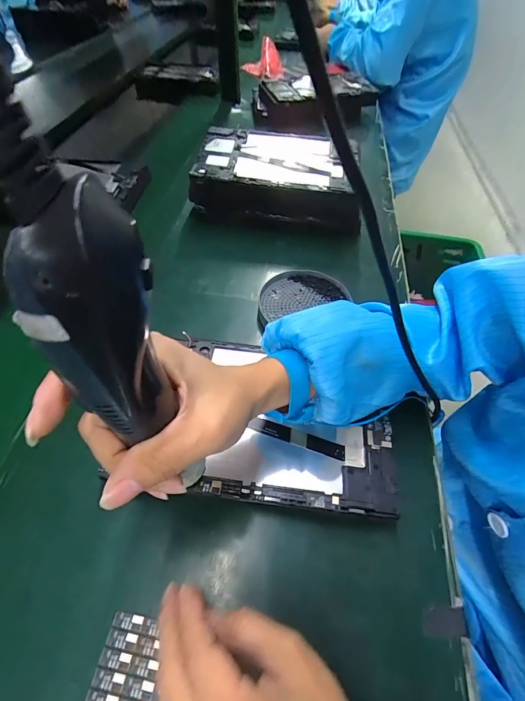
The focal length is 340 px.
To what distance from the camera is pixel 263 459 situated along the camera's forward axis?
1.079ft

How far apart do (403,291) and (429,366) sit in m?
0.207

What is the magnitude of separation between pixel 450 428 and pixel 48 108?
1.703 m

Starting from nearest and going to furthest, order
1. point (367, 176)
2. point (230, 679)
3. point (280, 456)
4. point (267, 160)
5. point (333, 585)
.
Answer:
1. point (230, 679)
2. point (333, 585)
3. point (280, 456)
4. point (267, 160)
5. point (367, 176)

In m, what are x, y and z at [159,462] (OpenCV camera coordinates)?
(-0.048, 0.052, 0.158)

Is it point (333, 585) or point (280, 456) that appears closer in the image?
point (333, 585)

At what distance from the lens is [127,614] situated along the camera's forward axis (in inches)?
9.47

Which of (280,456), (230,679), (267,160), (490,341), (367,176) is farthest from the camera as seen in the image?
(367,176)

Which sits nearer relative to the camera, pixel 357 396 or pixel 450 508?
pixel 357 396

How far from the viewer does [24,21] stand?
1075 mm

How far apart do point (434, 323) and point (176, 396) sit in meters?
0.237

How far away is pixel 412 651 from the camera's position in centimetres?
23.7

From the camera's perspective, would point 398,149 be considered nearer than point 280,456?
No

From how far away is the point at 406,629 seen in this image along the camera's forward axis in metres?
0.243

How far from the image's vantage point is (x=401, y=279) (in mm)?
462

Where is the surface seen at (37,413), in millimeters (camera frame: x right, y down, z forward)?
(-96, 27, 144)

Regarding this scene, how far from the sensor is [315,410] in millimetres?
248

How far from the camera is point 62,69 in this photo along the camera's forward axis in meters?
1.179

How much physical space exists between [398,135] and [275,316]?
90.4 centimetres

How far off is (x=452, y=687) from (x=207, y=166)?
0.584 metres

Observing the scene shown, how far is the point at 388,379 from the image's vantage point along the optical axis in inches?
10.78

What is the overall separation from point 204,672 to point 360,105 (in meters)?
0.909

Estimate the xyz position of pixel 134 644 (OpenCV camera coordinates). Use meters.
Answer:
(-0.087, 0.200, 0.230)
